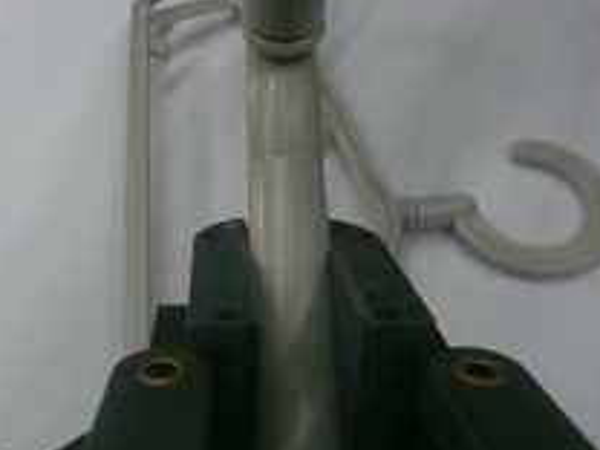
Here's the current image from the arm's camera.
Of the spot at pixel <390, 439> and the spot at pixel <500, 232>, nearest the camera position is the spot at pixel <390, 439>.
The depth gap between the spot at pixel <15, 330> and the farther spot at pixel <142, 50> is 3.1 in.
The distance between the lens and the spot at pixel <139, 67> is 12.4 in.
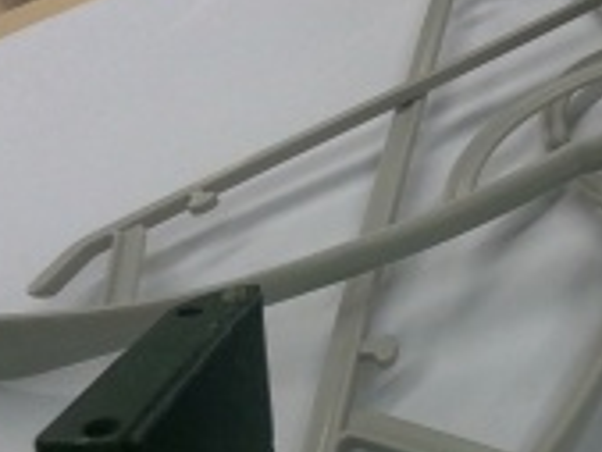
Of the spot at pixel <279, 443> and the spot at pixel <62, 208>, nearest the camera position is the spot at pixel <279, 443>.
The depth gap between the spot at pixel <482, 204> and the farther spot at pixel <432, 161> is 3.1 in.
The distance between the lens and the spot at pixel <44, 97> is 15.9 in.
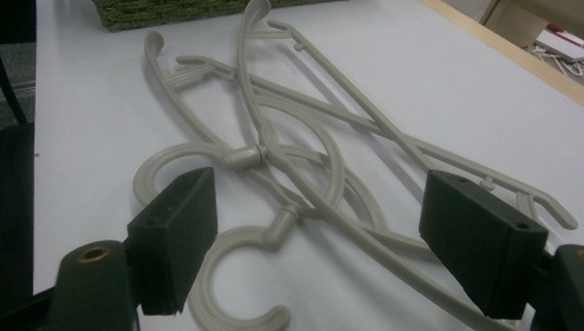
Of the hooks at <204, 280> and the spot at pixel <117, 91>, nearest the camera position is the hooks at <204, 280>.
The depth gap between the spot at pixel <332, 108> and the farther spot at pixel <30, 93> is 36.1 in.
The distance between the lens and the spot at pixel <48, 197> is 7.7 in.
